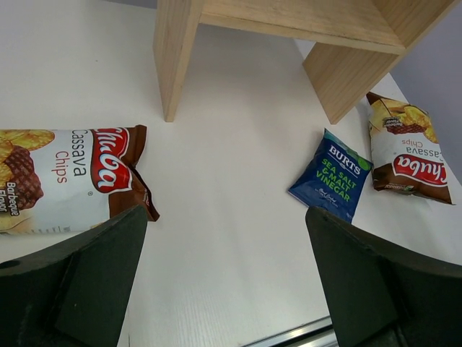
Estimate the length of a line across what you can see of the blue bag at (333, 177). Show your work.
Actual span: about 11.6 cm
Edge pixels: (309, 163), (360, 194)
Apparent span = sqrt((360 - 309)^2 + (194 - 163)^2) = 60 px
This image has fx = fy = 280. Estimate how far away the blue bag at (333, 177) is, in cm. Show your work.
Depth = focal length * actual span / apparent span = 280 * 11.6 / 60 = 54.1 cm
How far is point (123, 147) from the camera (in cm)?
38.1
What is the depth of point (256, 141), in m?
0.556
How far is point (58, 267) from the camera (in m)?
0.073
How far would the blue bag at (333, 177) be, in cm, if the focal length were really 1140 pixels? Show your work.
Depth = focal length * actual span / apparent span = 1140 * 11.6 / 60 = 220.4 cm
